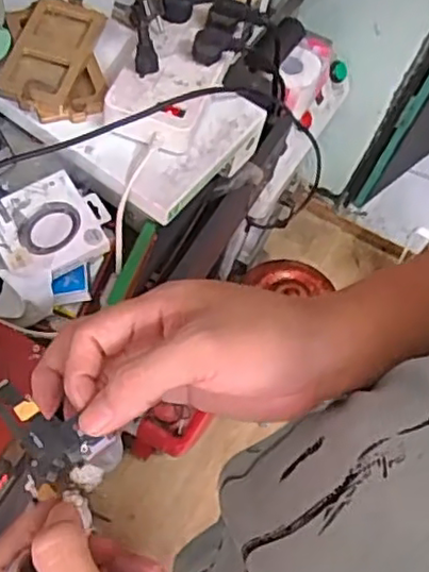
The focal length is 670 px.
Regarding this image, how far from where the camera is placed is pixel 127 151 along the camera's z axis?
2.380ft

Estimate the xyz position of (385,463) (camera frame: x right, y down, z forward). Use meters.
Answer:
(0.067, 0.071, 0.277)

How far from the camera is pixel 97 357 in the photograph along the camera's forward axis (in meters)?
0.331

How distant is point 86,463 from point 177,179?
1.473ft

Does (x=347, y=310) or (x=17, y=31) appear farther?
(x=17, y=31)

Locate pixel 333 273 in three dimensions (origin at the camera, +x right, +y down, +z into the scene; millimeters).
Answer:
(293, -29, 1748)

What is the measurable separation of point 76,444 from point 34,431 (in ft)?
0.070

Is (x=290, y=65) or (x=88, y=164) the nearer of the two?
(x=88, y=164)

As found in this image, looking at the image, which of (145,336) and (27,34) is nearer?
(145,336)

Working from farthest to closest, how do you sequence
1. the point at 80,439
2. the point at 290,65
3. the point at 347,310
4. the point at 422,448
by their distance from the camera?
the point at 290,65, the point at 347,310, the point at 80,439, the point at 422,448

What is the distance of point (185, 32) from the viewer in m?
0.776

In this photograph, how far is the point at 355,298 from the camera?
0.359 meters

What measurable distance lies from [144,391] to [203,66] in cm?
52.5

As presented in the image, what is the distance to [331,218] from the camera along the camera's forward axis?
181.6 cm

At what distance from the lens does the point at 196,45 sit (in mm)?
737

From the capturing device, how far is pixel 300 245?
5.832 ft

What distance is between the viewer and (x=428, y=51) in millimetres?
1434

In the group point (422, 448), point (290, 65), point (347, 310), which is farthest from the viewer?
point (290, 65)

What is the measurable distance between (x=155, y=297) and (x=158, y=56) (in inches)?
18.91

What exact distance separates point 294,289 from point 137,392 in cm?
113.4

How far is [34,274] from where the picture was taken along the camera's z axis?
0.654 m

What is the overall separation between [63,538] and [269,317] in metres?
0.139

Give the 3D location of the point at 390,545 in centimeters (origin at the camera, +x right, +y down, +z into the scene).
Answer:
(6.1, 9.3, 24.6)
